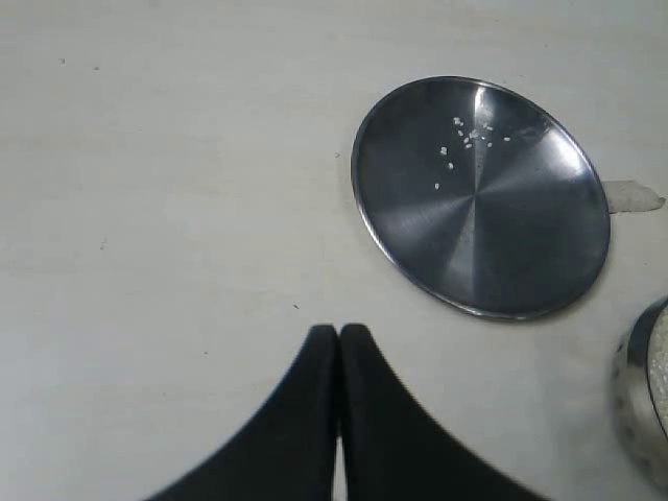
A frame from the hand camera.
the flat steel plate @ (480, 199) distance from fingertips	11.5 in
